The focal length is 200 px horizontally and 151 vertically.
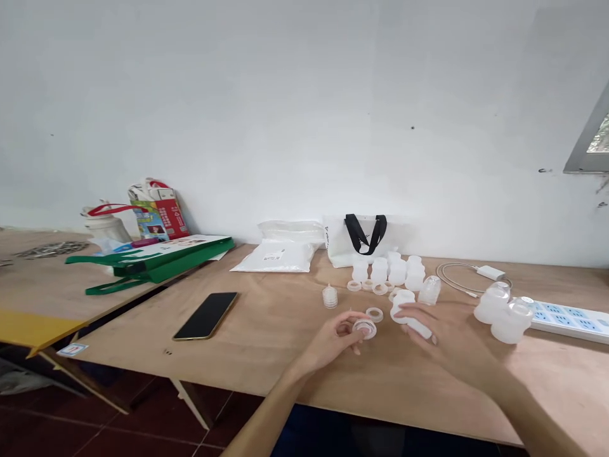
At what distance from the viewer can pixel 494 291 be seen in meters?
0.379

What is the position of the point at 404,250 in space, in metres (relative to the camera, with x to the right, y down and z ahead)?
(0.385, 0.111, 0.722)

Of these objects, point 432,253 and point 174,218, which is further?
point 174,218

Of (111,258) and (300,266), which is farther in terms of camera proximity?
(111,258)

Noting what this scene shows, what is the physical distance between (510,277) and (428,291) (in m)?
0.391

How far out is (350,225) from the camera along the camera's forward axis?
0.592 meters

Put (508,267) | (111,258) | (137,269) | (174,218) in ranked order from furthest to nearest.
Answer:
(174,218) > (137,269) > (111,258) > (508,267)

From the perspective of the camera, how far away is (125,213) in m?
1.031

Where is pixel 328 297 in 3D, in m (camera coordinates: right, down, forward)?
(0.066, 0.239, 0.525)

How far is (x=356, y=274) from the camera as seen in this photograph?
2.039ft

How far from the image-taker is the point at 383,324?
0.447 m

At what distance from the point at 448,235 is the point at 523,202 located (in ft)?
0.850

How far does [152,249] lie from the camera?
0.825 m

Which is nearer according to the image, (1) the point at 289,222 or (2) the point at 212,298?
(2) the point at 212,298

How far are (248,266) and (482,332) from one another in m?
0.709

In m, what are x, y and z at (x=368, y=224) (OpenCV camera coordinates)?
(0.201, -0.018, 0.608)

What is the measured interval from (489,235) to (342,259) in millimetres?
527

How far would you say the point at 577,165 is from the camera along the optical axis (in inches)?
19.15

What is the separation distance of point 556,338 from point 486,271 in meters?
0.283

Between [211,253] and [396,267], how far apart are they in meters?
0.715

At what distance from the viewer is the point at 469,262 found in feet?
2.139

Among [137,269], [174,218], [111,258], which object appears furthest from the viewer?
[174,218]

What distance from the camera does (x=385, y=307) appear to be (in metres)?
0.490
